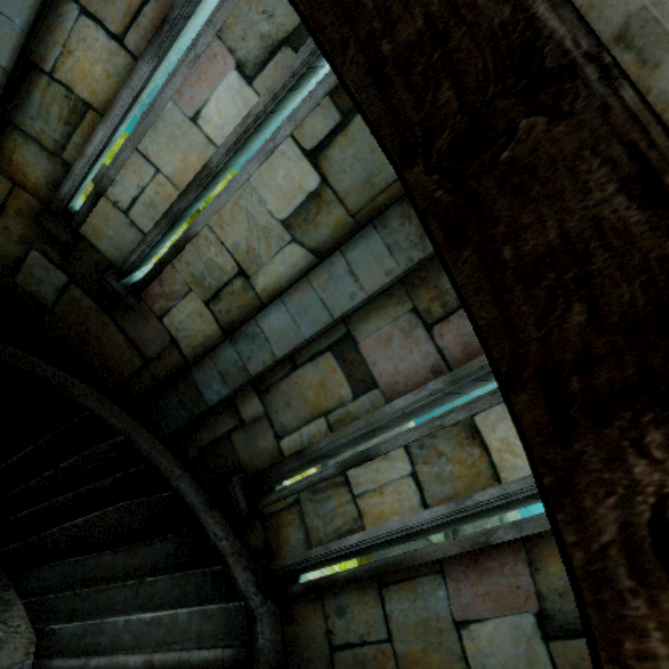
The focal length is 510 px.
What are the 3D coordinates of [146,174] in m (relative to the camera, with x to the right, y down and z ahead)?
(-1.80, -1.50, 4.78)

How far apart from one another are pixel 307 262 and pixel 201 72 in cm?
175

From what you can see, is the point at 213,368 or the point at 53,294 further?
the point at 53,294

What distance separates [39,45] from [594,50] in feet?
15.2

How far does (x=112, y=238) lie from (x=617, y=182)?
515 cm

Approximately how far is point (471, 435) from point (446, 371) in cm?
52

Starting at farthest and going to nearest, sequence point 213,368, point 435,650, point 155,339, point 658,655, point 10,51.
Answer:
1. point 155,339
2. point 213,368
3. point 10,51
4. point 435,650
5. point 658,655

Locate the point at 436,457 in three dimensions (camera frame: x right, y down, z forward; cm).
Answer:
(78, 98, 409)

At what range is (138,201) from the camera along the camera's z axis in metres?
4.94

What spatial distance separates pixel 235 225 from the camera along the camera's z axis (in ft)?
15.7

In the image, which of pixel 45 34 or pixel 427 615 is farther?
pixel 45 34

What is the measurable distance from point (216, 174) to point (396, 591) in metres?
3.91

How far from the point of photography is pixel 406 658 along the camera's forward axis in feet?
12.4

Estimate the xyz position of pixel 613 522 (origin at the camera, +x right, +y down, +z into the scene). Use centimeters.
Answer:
(42, 29, 81)

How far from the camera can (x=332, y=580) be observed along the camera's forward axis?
4.36m

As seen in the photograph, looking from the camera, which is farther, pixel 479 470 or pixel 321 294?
pixel 321 294

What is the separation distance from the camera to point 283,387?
196 inches

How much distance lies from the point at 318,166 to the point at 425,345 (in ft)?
5.60

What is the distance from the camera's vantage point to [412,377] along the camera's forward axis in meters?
4.28

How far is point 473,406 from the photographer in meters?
3.94

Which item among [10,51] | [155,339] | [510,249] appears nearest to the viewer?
[510,249]

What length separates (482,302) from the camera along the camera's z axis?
3.57 feet

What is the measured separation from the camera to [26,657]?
2.98 meters
